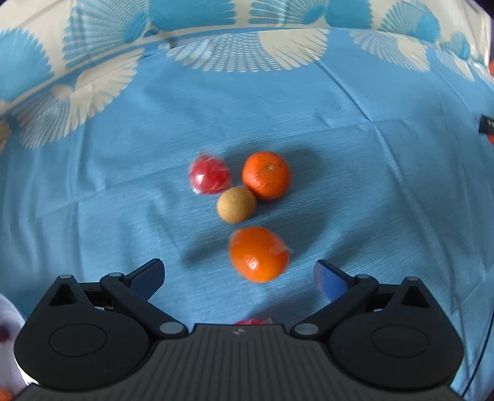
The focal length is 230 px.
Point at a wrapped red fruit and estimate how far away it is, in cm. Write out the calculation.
Location: (209, 175)
Edges: (189, 174), (230, 174)
Size in pixels = 230 − 189 = 41 px
True size ≈ 3.1 cm
Depth = focal length × true size / size in pixels = 230 × 3.1 / 41 = 17.4 cm
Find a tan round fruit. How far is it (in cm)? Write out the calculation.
Location: (236, 205)
Edges: (218, 214), (254, 195)
Size in pixels = √((254 − 218)² + (214 − 195)²) = 41 px
True size ≈ 2.9 cm
Depth = focal length × true size / size in pixels = 230 × 2.9 / 41 = 16.3 cm
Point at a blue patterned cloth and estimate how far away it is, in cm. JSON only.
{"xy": [355, 154], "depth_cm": 19.5}
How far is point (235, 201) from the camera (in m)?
0.16
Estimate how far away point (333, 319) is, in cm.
6.4
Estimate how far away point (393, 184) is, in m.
0.18
